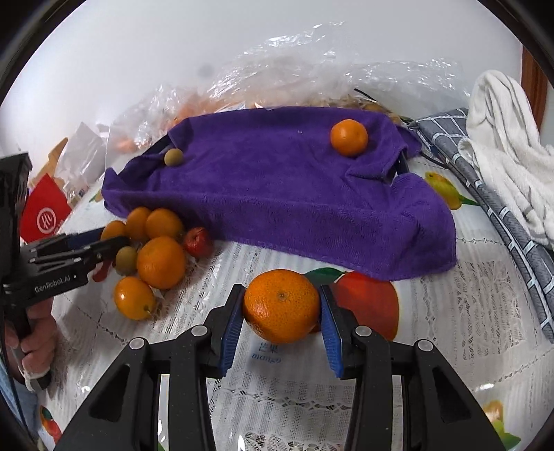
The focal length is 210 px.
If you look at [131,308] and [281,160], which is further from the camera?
[281,160]

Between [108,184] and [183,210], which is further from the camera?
[108,184]

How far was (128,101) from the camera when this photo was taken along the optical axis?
1.262ft

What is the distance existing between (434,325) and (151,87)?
2.111 feet

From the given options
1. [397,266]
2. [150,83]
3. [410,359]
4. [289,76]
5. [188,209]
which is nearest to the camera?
[410,359]

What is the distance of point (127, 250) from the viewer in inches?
5.97

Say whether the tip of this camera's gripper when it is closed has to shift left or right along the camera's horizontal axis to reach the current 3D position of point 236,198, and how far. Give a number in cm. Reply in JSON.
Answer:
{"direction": "left", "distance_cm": 3.1}

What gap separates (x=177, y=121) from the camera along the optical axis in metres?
0.31

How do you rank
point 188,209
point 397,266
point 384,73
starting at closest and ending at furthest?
point 397,266 < point 188,209 < point 384,73

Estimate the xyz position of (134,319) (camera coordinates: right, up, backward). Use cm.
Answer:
(-10.4, -5.9, -11.7)

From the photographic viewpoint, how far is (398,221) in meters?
0.11

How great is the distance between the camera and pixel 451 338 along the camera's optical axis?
90 mm

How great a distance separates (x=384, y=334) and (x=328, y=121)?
255 millimetres

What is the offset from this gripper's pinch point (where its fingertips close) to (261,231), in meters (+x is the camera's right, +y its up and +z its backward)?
(-0.015, 0.040, -0.019)

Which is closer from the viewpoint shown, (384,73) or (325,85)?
(384,73)

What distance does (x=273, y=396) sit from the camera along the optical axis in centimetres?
9.2

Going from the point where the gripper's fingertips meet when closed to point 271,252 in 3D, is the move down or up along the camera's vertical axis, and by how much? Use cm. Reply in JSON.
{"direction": "up", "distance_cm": 2.5}

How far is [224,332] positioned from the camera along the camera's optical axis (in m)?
0.08

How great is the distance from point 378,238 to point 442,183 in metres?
0.15

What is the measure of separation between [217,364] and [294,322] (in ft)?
0.14

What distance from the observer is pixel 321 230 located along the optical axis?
0.13 metres

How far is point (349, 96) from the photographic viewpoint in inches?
9.95

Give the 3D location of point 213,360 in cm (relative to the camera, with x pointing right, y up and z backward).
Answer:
(-2.4, -4.4, -6.5)

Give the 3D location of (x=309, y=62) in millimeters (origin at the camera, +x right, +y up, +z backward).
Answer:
(46, 281, -260)

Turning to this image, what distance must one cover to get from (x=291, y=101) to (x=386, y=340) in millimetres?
313

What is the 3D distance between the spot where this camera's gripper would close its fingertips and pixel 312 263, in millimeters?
31

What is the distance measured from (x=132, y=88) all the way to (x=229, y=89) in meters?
0.32
